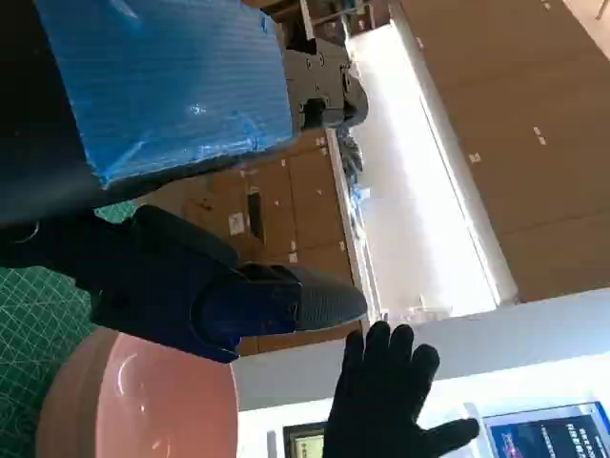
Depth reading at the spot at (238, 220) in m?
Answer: 1.93 meters.
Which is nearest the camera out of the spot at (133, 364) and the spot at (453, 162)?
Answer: The spot at (133, 364).
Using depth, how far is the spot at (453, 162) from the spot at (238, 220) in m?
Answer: 1.25 meters.
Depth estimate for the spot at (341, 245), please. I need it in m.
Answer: 1.96 meters.
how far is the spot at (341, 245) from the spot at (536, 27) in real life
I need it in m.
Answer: 1.75 meters.
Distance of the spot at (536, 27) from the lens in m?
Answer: 2.19 meters.
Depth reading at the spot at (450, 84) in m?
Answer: 2.17 meters.
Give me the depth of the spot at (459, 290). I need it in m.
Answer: 2.04 meters.
